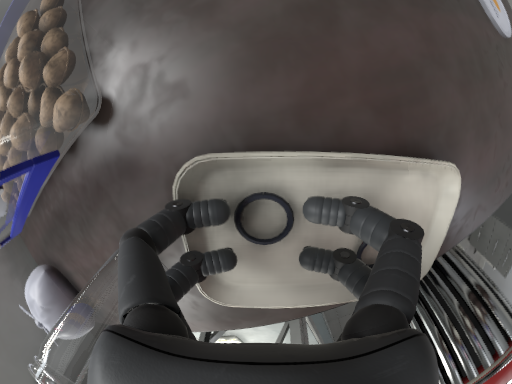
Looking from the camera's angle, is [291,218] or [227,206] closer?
[227,206]

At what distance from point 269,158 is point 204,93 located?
61mm

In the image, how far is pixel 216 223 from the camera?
4.20 inches

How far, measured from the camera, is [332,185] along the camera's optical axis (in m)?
0.129

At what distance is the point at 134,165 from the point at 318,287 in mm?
194

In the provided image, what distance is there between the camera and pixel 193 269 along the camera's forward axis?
10.8 cm

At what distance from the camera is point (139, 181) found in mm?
138

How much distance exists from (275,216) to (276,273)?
0.058m

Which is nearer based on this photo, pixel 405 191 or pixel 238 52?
pixel 238 52

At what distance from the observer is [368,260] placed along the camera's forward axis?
153 millimetres

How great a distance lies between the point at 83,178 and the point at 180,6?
0.176 meters

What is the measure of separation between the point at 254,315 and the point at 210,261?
12.6cm

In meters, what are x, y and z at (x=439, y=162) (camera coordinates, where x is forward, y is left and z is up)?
(0.099, -0.138, 0.022)

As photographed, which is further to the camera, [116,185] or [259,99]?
[116,185]

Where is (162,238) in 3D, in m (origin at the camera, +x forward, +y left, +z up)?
(0.083, 0.044, -0.022)

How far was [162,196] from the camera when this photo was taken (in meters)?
0.141

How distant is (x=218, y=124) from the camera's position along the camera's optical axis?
0.120 metres

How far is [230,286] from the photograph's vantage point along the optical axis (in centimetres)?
16.8

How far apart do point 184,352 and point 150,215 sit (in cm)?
14.5

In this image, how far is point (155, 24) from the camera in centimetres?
9.2

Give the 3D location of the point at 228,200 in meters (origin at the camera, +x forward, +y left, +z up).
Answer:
(0.138, 0.020, -0.006)
